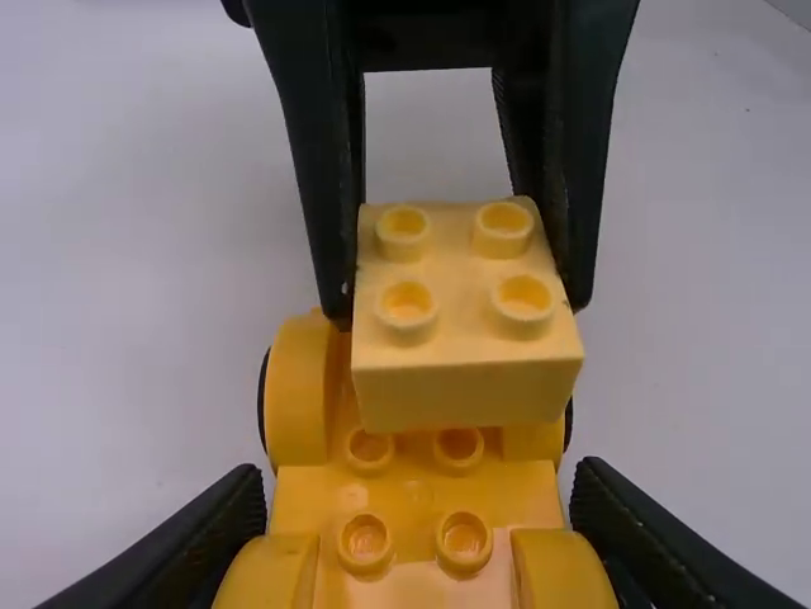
Please report the distance between the lens and the pale yellow two-by-two block near (469, 344). [mm]
72 millimetres
In the gripper frame, what's the up/down move from the current aim to the pale yellow two-by-two block near (469, 344)? [mm]
Up: 36 millimetres
Left/right offset of the pale yellow two-by-two block near (469, 344) with respect to the end effector? [mm]
Right: 7 millimetres
